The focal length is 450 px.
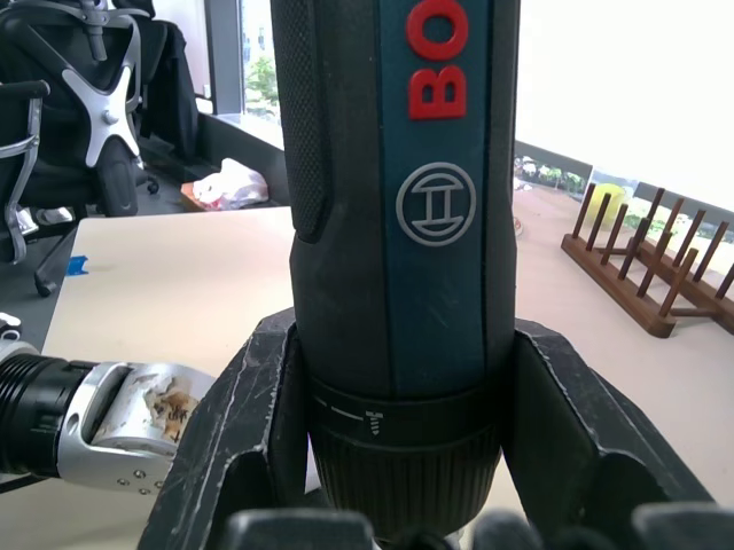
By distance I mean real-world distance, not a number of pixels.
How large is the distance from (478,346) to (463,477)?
0.03m

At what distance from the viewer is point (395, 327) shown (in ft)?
0.22

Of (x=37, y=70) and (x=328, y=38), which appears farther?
(x=37, y=70)

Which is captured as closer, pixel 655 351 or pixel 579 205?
pixel 655 351

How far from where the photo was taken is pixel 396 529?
8.3 centimetres

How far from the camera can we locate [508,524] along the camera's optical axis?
4.7 centimetres

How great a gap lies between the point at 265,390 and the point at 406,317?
0.077 feet

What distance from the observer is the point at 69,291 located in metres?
0.41

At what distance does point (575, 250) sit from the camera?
57.5 centimetres

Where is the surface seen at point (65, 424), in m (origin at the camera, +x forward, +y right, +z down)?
(0.188, -0.135, 0.068)

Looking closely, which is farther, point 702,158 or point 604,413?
point 702,158

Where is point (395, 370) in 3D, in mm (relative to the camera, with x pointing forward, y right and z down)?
(69, 3, 16)

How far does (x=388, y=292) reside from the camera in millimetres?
66

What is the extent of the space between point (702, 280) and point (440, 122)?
0.58m

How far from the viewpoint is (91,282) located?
421mm

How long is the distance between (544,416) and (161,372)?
0.20 metres

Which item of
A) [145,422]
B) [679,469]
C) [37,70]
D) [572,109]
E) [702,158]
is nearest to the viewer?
[679,469]

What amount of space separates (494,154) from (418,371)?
35 mm

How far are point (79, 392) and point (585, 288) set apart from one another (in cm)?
49.4

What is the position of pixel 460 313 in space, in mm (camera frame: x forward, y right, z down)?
(68, 13, 7)

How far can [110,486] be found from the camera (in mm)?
196

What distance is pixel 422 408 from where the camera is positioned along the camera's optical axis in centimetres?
7.1

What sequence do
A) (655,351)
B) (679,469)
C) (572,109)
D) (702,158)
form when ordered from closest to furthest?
(679,469) < (655,351) < (702,158) < (572,109)
